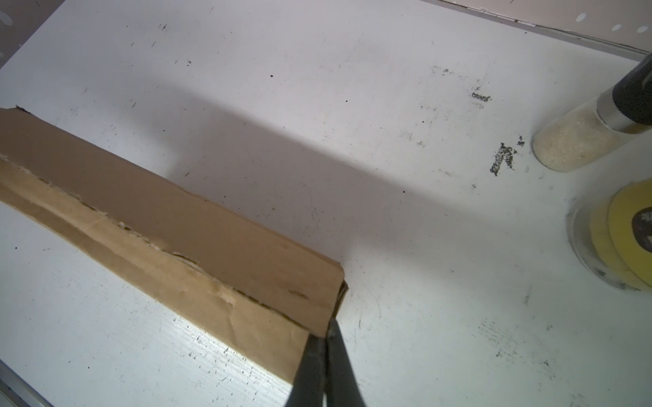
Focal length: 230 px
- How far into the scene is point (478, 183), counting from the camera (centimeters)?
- About 29.7 centimeters from the camera.
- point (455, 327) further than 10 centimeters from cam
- yes
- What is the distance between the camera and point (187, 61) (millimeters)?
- Approximately 384 millimeters.
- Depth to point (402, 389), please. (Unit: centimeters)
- Maybe 24.3 centimeters.
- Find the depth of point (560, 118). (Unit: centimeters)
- The depth is 27.3 centimeters.
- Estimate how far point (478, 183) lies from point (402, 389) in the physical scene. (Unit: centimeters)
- They're about 24.5 centimeters apart.
